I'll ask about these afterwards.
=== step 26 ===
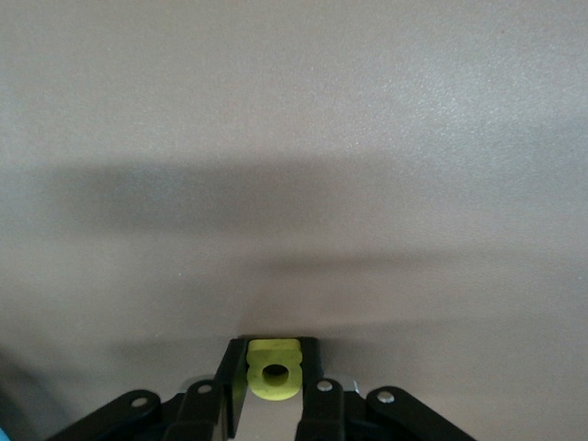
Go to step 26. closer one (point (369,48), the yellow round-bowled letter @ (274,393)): Point (369,48)
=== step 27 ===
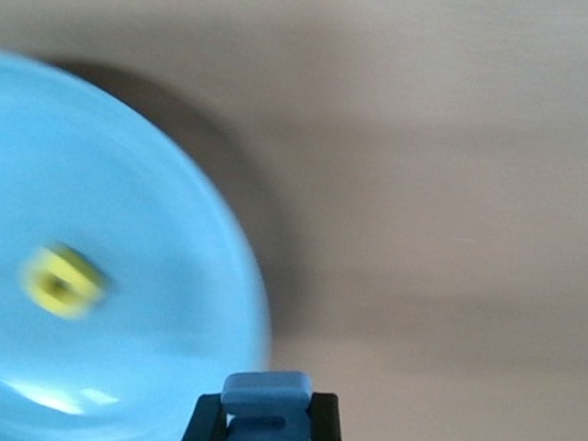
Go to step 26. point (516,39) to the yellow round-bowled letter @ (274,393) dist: 0.16 m
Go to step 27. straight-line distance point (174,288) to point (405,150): 0.11 m
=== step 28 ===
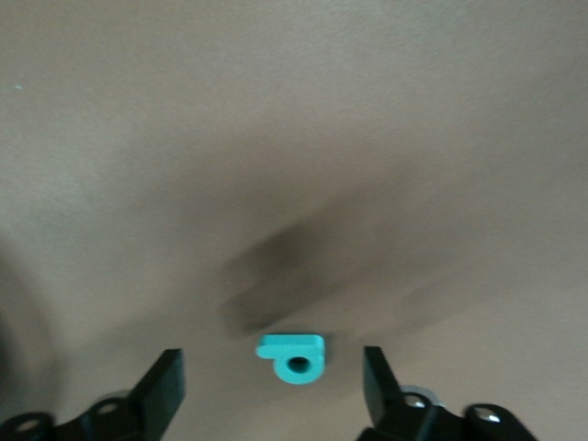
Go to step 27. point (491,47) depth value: 0.19 m
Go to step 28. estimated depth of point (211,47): 0.13 m
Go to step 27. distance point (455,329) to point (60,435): 0.18 m
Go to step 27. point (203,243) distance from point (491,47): 0.13 m
